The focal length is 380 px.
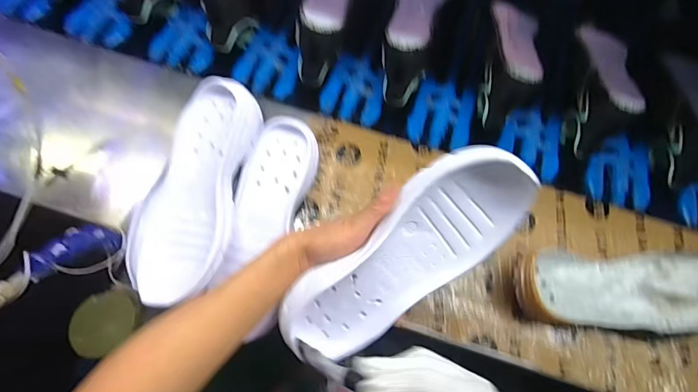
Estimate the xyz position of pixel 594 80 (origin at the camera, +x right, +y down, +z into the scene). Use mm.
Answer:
(342, -160, 531)

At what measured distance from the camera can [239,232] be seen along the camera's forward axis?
454 mm

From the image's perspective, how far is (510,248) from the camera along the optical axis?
1.603ft

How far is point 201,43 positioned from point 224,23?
0.229ft

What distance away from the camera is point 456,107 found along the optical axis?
604mm

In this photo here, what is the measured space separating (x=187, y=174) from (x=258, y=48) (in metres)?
0.28

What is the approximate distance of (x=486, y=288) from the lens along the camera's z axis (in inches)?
18.66

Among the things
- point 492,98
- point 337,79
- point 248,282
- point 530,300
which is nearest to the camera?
point 248,282

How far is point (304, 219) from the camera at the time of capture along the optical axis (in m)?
0.48

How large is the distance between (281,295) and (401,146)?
270mm

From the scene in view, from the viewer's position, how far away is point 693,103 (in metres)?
0.56

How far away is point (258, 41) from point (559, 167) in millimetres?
516

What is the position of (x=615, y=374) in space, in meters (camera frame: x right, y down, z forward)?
(0.313, 0.209, 0.446)

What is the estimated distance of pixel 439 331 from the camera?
1.481 ft

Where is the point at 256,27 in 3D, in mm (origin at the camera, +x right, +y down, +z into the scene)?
(-149, -272, 623)

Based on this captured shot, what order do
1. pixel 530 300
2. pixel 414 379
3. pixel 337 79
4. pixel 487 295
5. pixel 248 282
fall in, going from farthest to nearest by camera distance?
pixel 337 79 → pixel 487 295 → pixel 530 300 → pixel 248 282 → pixel 414 379

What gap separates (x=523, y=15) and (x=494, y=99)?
6.42 inches

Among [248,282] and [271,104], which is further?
[271,104]

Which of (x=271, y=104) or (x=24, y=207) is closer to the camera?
(x=24, y=207)

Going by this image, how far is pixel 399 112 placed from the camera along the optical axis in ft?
1.98

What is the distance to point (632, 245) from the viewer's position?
1.649ft

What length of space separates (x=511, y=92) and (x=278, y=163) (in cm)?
33.5

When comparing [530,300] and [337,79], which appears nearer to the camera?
[530,300]
